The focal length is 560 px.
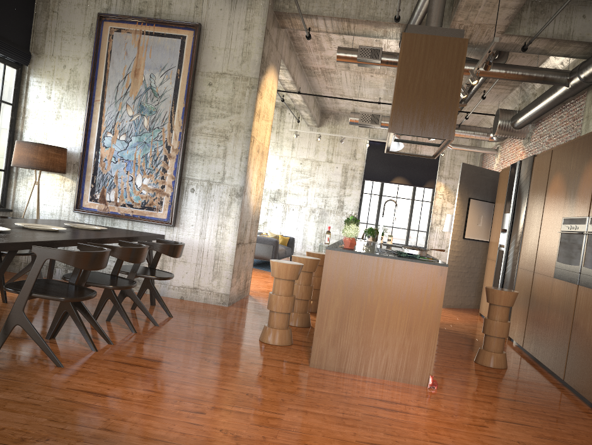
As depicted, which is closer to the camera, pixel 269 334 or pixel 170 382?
pixel 170 382

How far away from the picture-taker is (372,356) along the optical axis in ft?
18.6

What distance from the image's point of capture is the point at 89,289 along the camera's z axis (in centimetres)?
530

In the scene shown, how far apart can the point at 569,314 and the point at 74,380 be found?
17.7 feet

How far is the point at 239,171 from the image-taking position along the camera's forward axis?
8.56 metres

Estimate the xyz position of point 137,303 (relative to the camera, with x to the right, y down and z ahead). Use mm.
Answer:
(-1880, 963, 6633)

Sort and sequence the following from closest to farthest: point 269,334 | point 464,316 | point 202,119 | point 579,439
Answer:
point 579,439
point 269,334
point 202,119
point 464,316

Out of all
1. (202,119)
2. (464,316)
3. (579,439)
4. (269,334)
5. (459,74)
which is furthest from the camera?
(464,316)

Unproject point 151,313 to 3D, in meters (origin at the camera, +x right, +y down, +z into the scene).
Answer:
(-1.90, 1.19, 7.36)

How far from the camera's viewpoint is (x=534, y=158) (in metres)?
8.95

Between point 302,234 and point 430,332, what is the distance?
14.1 metres

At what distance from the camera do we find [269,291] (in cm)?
1084

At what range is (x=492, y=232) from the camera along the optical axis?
11.3m

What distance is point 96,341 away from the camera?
567cm

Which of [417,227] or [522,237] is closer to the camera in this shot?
[522,237]

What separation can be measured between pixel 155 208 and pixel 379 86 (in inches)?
334

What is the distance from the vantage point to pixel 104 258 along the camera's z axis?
16.5 ft

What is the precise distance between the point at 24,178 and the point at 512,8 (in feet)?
25.3

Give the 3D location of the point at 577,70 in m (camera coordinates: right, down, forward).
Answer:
(4.37, -2.36, 8.66)

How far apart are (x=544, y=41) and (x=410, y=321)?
17.7ft

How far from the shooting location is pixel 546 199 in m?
8.00

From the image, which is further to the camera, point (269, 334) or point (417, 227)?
point (417, 227)

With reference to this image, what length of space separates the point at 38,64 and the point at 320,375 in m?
6.86
